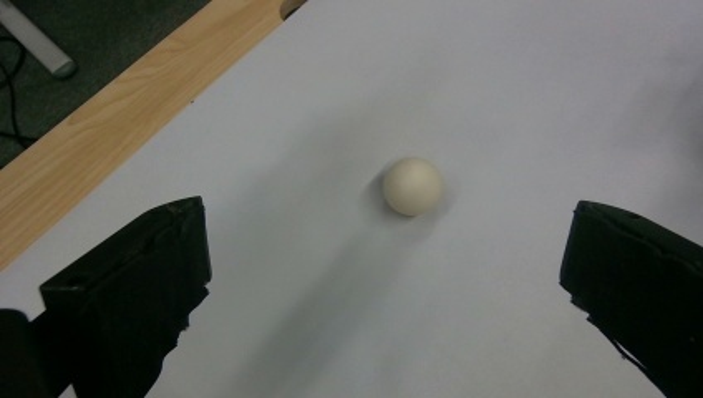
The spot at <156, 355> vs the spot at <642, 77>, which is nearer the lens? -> It looks like the spot at <156, 355> is nearer.
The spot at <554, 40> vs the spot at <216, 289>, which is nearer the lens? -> It looks like the spot at <216, 289> is nearer.
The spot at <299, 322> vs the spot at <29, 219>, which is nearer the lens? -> It looks like the spot at <299, 322> is nearer.
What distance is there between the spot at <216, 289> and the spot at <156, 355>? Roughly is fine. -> Somewhere around 19 cm.
